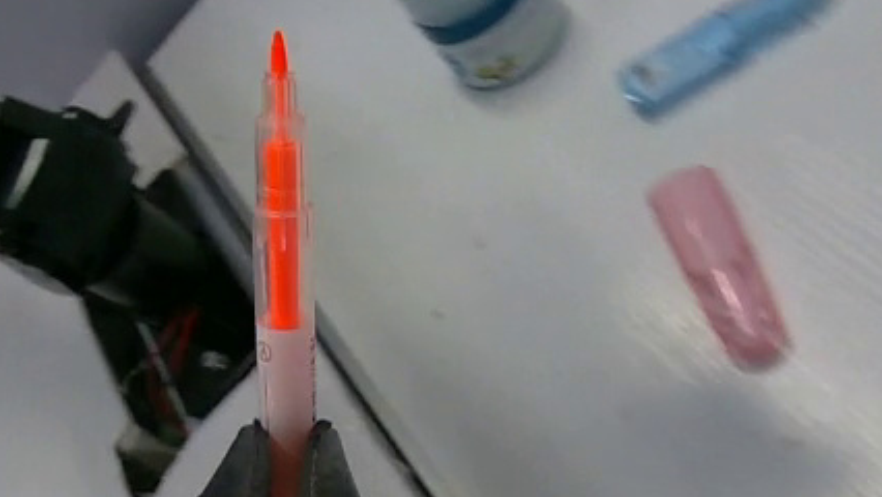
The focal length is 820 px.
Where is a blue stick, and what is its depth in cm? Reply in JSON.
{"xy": [723, 38], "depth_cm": 33.6}
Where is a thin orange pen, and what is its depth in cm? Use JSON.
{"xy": [282, 247], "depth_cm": 13.0}
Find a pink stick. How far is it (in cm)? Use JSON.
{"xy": [719, 264], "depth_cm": 30.2}
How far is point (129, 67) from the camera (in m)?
0.706
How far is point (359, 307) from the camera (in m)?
0.420
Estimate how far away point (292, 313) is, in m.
0.133
